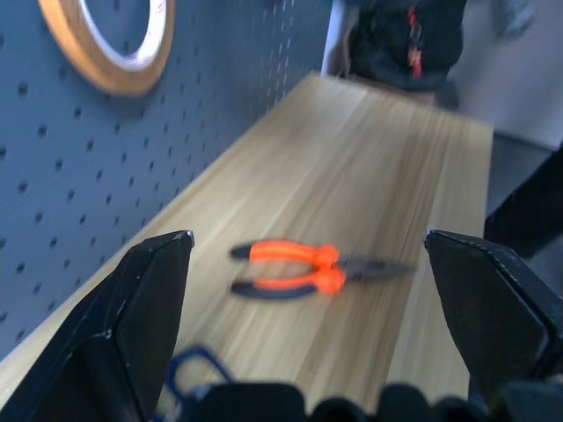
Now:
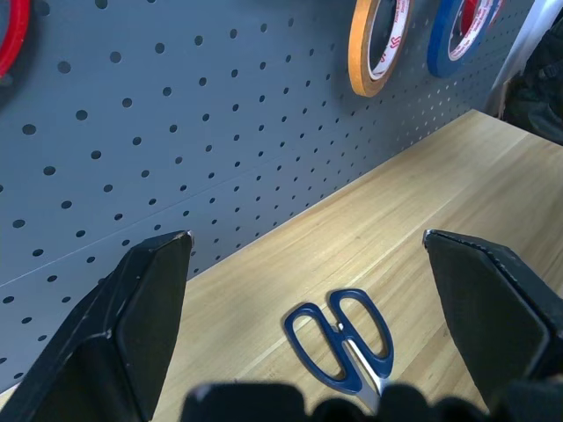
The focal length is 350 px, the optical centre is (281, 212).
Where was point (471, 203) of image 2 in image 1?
[323, 181]
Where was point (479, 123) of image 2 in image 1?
[321, 86]
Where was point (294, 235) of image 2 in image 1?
hidden
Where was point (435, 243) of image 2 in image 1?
on the gripper
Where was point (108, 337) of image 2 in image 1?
on the gripper
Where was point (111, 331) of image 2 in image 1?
on the gripper
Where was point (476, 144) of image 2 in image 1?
[320, 111]
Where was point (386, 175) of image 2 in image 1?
[227, 169]
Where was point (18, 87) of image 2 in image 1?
out of view
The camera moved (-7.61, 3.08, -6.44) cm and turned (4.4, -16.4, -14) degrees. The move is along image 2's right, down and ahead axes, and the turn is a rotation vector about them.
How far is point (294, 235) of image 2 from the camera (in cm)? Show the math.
In image 1: hidden, so can't triangulate
Depth ≈ 37.4 cm
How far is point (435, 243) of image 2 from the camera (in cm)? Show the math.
In image 1: it moves with the camera, so can't triangulate
Depth ≈ 10.2 cm
